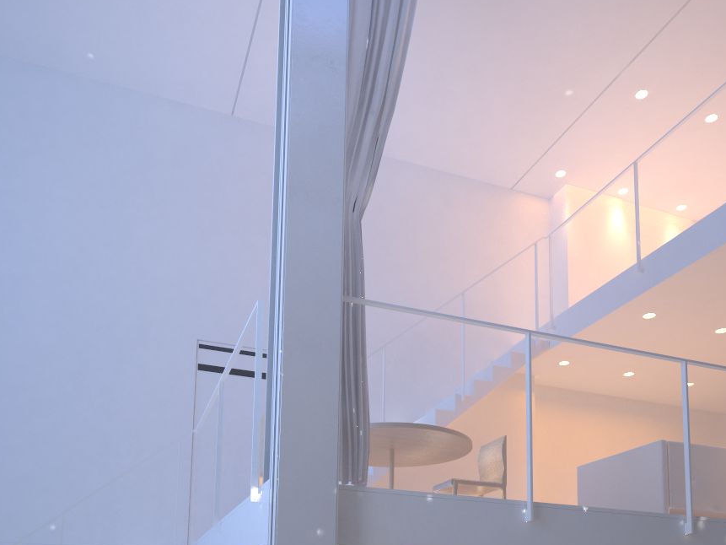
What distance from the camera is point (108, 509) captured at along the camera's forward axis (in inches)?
122

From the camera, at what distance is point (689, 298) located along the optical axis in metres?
3.38

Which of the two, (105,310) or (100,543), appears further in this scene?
(105,310)

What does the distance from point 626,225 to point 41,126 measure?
3384 millimetres

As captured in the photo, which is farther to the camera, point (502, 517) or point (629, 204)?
point (629, 204)

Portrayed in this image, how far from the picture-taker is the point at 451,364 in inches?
162

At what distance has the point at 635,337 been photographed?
3777 mm

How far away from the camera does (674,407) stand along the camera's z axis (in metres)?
4.74

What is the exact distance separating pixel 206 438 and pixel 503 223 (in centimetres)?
231

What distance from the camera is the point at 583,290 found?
4450 millimetres

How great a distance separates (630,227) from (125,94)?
9.98ft

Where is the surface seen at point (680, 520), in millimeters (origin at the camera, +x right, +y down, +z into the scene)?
(963, 708, 1990)

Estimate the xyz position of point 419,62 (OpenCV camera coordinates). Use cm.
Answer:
(27, -93, 394)

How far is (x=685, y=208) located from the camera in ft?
16.2

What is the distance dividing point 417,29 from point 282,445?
263 cm

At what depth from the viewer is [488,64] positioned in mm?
3951

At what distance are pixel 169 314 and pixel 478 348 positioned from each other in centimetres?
176

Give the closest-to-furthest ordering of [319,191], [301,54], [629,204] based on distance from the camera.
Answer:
[319,191] < [301,54] < [629,204]

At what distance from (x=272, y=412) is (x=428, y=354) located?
2461 millimetres

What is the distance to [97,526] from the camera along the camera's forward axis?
120 inches

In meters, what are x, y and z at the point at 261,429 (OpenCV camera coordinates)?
(-0.37, 0.55, 2.54)

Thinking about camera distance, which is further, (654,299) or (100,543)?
(654,299)

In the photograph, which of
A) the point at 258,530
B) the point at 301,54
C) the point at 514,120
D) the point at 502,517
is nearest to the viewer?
the point at 258,530
